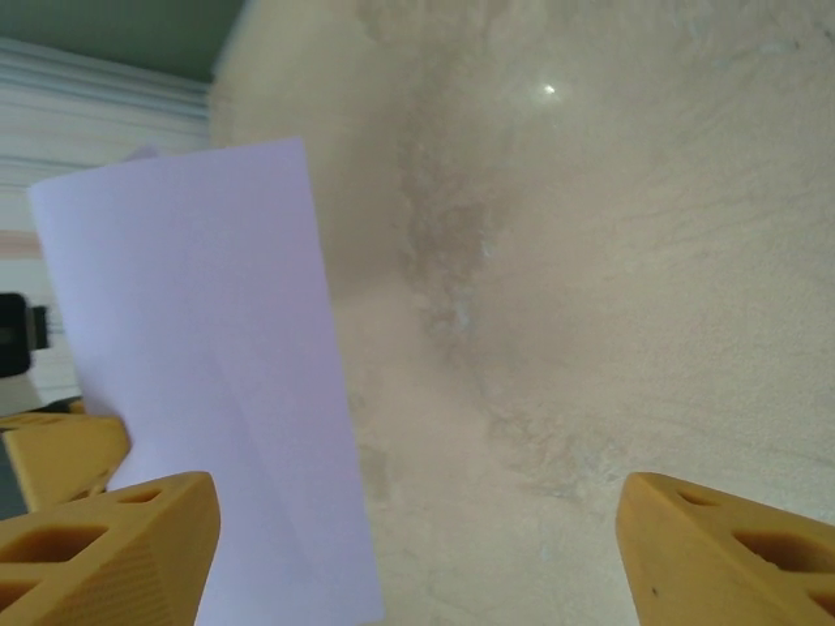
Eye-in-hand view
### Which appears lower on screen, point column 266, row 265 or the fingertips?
The fingertips are lower in the shot.

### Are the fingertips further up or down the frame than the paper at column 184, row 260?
In the frame, the fingertips appear further down.

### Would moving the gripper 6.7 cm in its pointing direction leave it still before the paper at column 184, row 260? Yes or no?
Yes

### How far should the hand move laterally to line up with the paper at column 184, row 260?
9.2 cm to the left, roughly.

